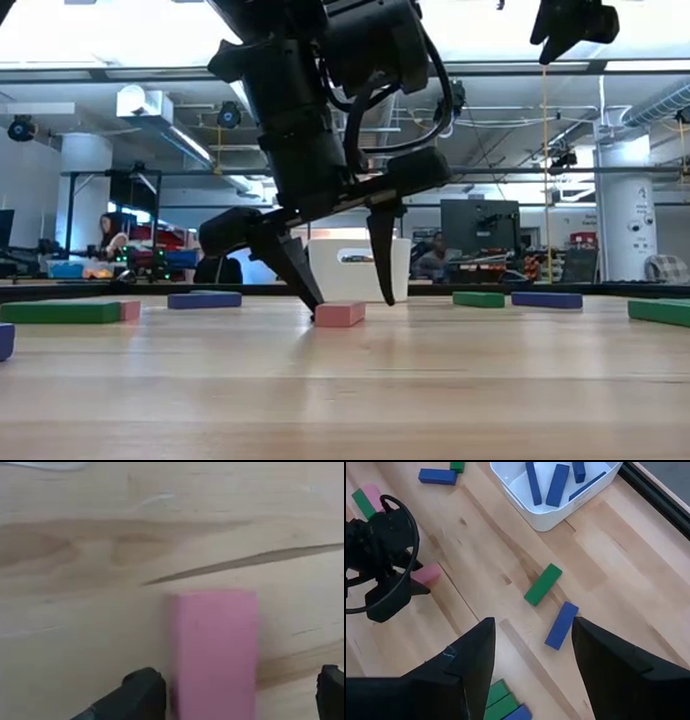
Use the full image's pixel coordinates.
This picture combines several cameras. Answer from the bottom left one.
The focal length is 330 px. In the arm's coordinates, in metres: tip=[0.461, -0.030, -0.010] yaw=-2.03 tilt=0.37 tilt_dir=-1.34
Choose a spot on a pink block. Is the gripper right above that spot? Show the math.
Pink block: pixel (213, 691)
Where the gripper would land: (242, 679)
Offset right in the image ≈ -0.013 m
Offset up in the image ≈ 0.000 m
Image right, in the arm's axes = (cos(yaw), sin(yaw)) = (cos(-2.03), sin(-2.03)) = (-0.443, -0.896)
Image up, in the arm's axes = (-sin(yaw), cos(yaw)) = (0.896, -0.443)
Move = offset right * image right + offset up * image up = -0.013 * (-0.443, -0.896) + 0.000 * (0.896, -0.443) = (0.006, 0.012) m
Target = tip + move = (0.461, -0.030) + (0.006, 0.012) = (0.467, -0.018) m
Distance to move = sqrt(0.006^2 + 0.012^2) = 0.013 m
Lined up (within 0.02 m)? 0.013 < 0.02, so yes
